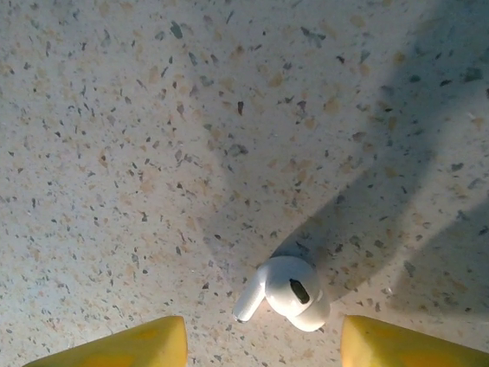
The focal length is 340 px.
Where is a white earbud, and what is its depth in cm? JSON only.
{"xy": [285, 280], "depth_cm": 9.3}
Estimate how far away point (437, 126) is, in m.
0.077
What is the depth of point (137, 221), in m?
0.121
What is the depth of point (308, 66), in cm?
8.5
